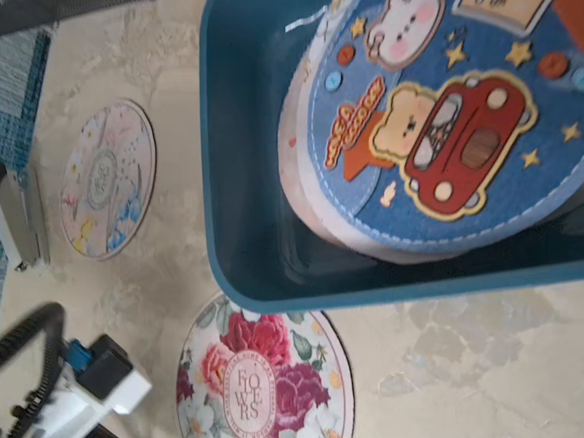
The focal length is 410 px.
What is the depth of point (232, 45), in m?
0.331
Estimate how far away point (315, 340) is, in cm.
31.7
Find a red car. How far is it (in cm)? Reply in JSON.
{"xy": [484, 111], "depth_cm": 23.0}
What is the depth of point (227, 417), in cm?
35.5
